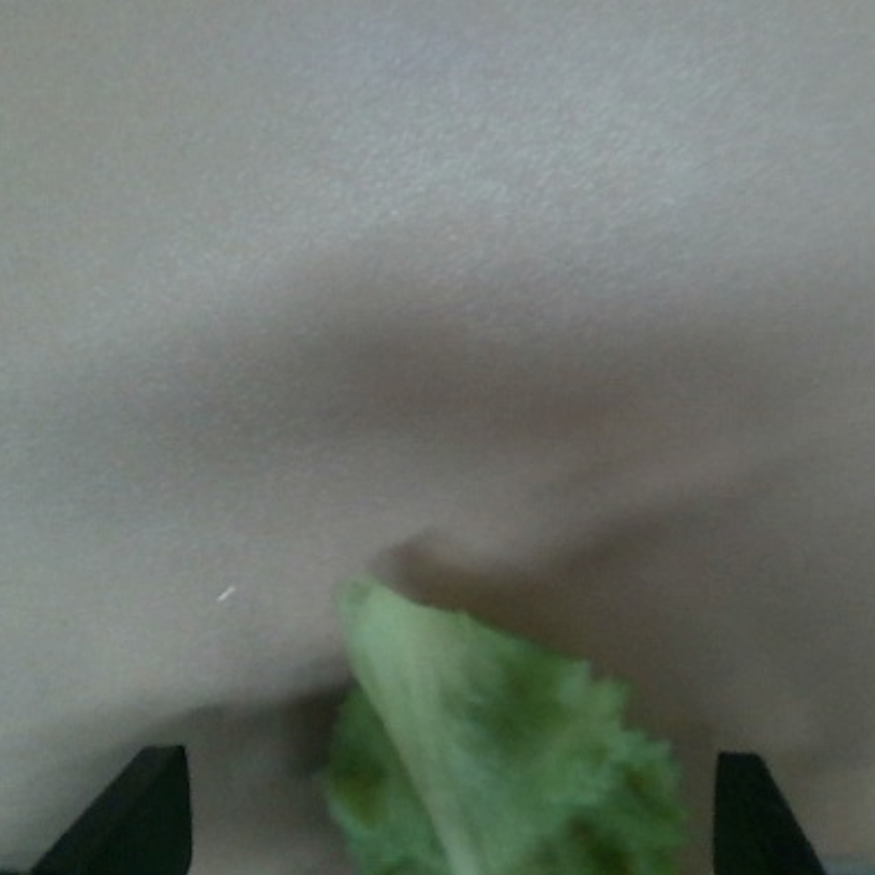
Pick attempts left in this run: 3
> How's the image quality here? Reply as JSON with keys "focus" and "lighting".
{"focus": "soft, somewhat blurry", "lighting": "dim and uneven, with soft shadows"}
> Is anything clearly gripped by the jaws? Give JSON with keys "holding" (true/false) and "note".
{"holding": false, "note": "a green leaf sits between the jaws, with visible gaps on both sides"}
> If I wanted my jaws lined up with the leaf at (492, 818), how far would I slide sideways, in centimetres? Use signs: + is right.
0.6
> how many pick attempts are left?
There are 3 pick attempts left.
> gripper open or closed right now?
Open, jaws wide apart
